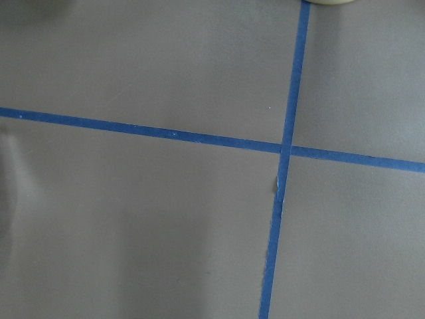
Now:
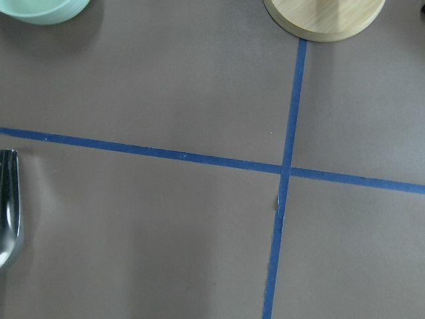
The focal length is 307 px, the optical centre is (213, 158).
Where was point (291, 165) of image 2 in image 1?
[292, 144]
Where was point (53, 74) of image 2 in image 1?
[27, 44]
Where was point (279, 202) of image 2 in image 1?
[278, 184]
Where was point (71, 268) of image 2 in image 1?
[52, 256]
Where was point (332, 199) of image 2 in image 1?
[336, 181]
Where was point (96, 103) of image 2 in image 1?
[75, 76]
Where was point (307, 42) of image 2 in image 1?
[311, 4]
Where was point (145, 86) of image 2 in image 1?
[130, 56]
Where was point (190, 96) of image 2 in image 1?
[179, 67]
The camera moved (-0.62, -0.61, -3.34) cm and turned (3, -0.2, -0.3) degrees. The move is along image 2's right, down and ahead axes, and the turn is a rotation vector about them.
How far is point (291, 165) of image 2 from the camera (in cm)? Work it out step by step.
Same point in image 1: (292, 144)
Lens distortion: small
With the camera's turn undone = (292, 144) rotated by (-3, 0.2, 0.3) degrees = (293, 160)
Parallax in y = 160 − 165 = -5 px, too small to triangulate
Estimated depth ≈ 35.3 cm
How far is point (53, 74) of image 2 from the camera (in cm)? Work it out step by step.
Same point in image 1: (27, 44)
Lens distortion: small
With the camera's turn undone = (27, 44) rotated by (-3, 0.2, 0.3) degrees = (32, 61)
Parallax in x = 32 − 53 = -21 px
Pixels from centre = 32 − 213 = -181 px
Depth = (focal length × move right − pixels from centre × move ahead) / parallax = (307 × (-0.62) − (-181) × (-3.34)) / (-21) = (-190.34 − 604.54) / (-21) = -794.88 / (-21) = 37.9 cm
